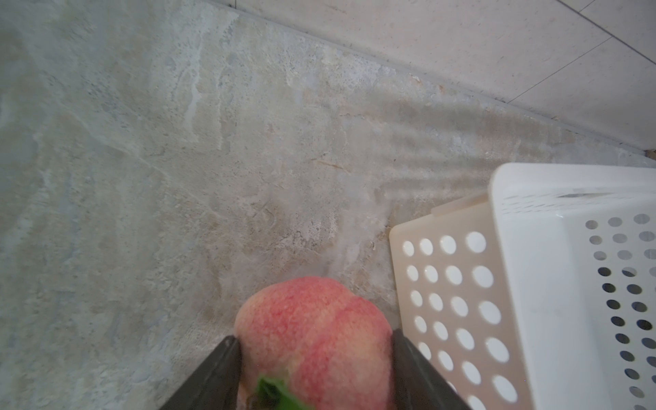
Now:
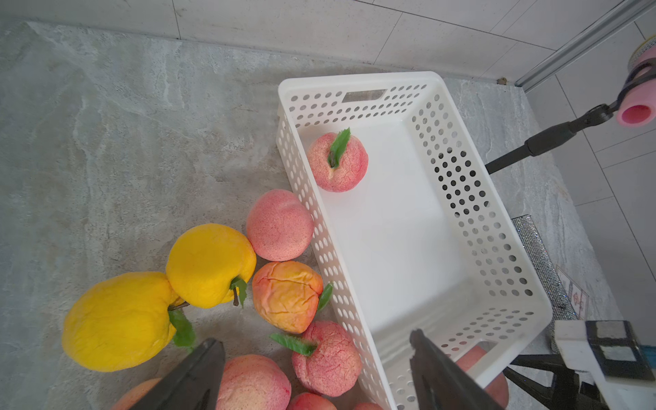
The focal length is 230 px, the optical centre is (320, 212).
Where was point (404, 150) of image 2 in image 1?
[558, 266]
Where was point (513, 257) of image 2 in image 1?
out of view
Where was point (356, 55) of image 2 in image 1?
[495, 87]
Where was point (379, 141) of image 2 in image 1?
[527, 247]
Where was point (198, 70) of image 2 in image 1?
[259, 75]
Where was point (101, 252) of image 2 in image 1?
out of view
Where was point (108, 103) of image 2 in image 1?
[62, 120]
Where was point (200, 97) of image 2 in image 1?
[255, 129]
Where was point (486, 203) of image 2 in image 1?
out of view
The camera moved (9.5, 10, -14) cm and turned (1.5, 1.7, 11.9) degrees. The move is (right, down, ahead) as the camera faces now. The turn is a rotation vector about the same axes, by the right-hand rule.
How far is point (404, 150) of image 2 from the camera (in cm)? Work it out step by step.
Match in image 1: (558, 266)
Lens distortion: small
Corrected for the turn = (558, 266) rotated by (-1.5, -1.7, -11.9) degrees = (552, 222)
Shift in x = 552 - 404 = 148 px
Pixels from centre = 552 - 320 = 232 px
Depth = (focal length * move right - pixels from centre * move ahead) / shift = (230 * 9.5 - 232 * (-14)) / 148 = (2185 - (-3248)) / 148 = 5433 / 148 = 36.7 cm
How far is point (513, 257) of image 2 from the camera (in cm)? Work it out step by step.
Match in image 1: out of view, so can't triangulate
Depth by eye: about 30.1 cm
